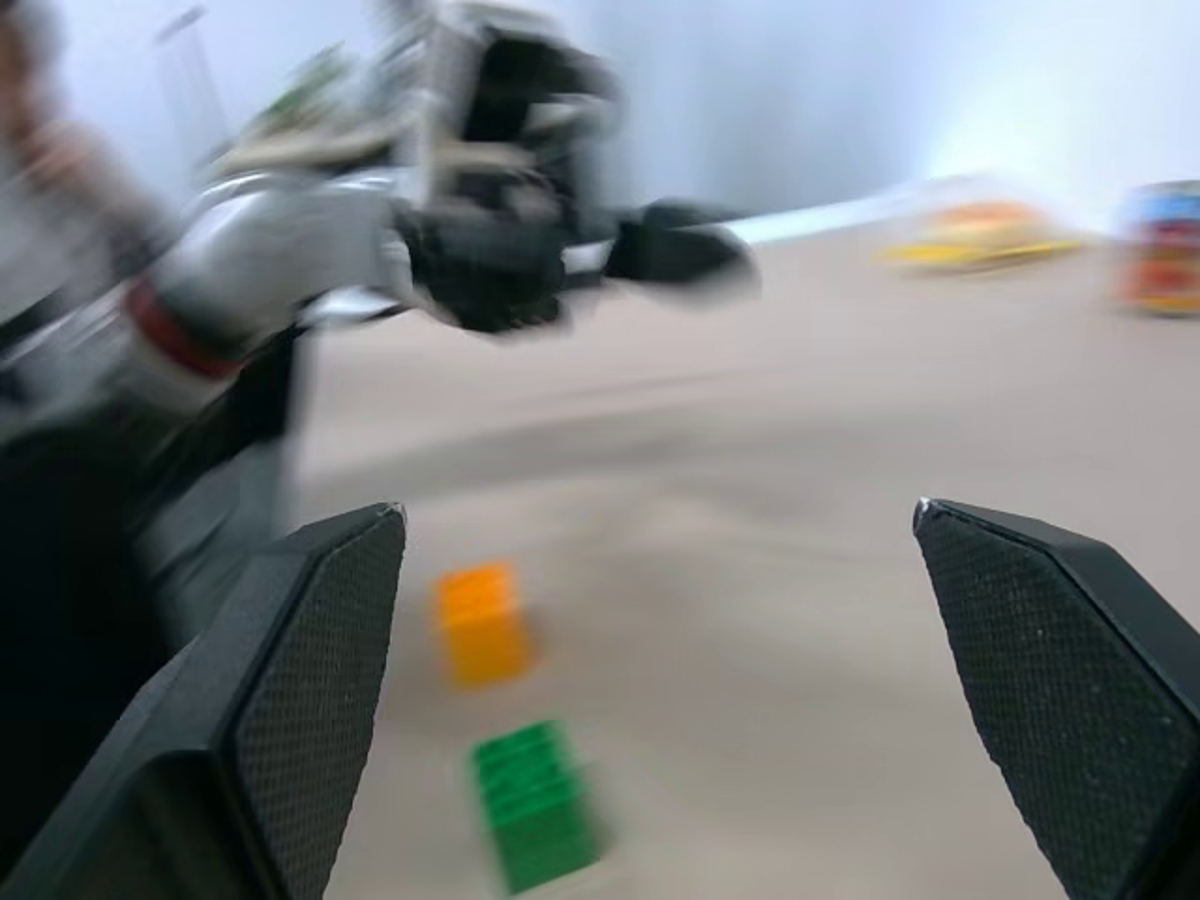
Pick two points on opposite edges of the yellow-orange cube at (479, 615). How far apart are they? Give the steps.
Physical span ~ 4.6 cm
Edge pixels: (468, 568), (496, 681)
Span in pixels = sqrt((496 - 468)**2 + (681 - 568)**2) = 116 px
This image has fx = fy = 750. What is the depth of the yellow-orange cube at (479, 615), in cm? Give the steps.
Depth = focal length * physical span / span in pixels = 750 * 4.6 / 116 = 29.7 cm
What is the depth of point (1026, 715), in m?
0.078
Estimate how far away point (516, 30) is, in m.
0.282
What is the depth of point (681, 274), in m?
0.329
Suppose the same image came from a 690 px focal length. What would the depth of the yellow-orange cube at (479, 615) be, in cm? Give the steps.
Depth = focal length * physical span / span in pixels = 690 * 4.6 / 116 = 27.4 cm
